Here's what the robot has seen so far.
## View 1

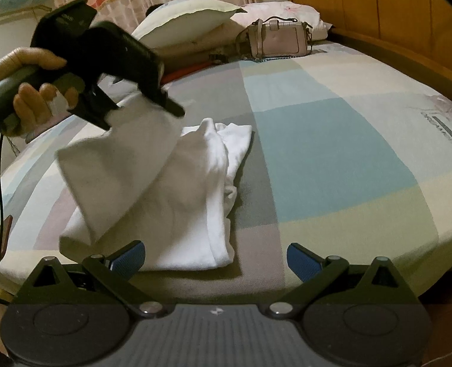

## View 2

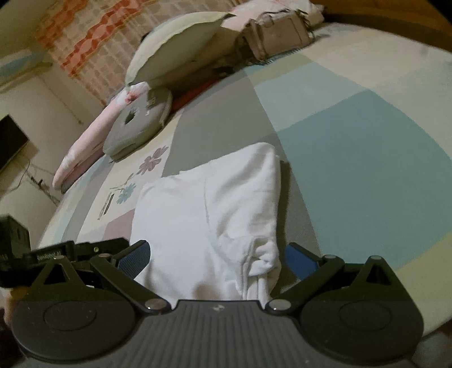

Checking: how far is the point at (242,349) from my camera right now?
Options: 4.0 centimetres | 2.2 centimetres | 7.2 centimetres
4.0 centimetres
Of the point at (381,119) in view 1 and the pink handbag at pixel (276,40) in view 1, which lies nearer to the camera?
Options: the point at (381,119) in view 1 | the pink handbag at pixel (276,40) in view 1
the point at (381,119) in view 1
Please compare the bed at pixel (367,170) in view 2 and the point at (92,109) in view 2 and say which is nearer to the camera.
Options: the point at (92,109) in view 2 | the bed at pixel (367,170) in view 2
the bed at pixel (367,170) in view 2
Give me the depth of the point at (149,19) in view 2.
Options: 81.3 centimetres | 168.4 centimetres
168.4 centimetres
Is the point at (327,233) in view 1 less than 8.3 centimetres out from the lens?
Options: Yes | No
No
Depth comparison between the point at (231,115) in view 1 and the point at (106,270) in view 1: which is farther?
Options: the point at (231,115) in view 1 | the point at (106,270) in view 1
the point at (231,115) in view 1
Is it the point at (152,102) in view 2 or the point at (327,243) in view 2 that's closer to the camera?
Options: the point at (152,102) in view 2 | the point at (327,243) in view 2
the point at (327,243) in view 2
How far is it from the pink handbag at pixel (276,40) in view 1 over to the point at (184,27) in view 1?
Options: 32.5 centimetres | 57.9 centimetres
32.5 centimetres
